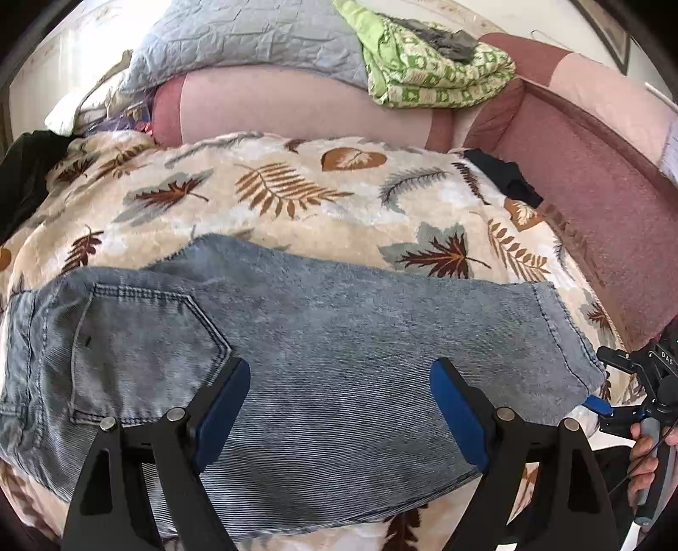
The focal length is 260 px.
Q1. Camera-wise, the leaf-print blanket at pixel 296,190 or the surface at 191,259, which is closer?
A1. The surface at 191,259.

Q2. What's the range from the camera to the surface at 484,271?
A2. 29.6 centimetres.

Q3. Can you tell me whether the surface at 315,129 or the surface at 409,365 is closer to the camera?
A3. The surface at 409,365.

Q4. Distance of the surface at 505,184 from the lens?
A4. 48.3 centimetres.

